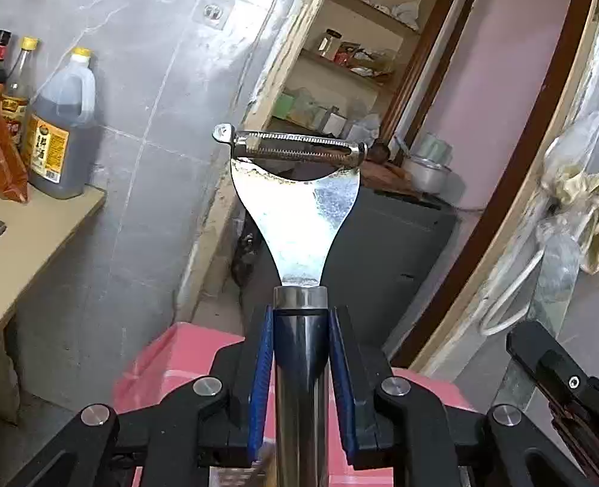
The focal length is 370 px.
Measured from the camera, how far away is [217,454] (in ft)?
0.23

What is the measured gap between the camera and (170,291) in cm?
76.0

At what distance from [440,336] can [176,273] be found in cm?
74.2

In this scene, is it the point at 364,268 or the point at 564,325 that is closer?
the point at 564,325

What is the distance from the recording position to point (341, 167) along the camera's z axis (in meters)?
0.14

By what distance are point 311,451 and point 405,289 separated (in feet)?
4.28

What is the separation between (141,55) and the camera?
1.773 feet

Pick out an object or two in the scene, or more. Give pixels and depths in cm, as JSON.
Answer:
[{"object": "metal peeler", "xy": [294, 188], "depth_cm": 13.2}, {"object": "open doorway", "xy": [486, 74], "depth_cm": 132.5}]

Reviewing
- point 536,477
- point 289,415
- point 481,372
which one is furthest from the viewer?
point 481,372

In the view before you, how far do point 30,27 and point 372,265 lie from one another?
119.6 centimetres

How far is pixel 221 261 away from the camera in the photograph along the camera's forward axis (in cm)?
170.5

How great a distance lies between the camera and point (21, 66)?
47.6cm

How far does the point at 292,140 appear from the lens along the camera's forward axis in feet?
0.44

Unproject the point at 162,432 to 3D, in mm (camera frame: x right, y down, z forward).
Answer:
(-27, 38, 64)

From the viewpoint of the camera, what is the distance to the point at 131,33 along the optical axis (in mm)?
518

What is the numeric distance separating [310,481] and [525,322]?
0.370 feet

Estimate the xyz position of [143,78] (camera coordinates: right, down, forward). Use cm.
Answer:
(-27.5, -28.5, 56.0)

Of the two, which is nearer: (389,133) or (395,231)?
(395,231)
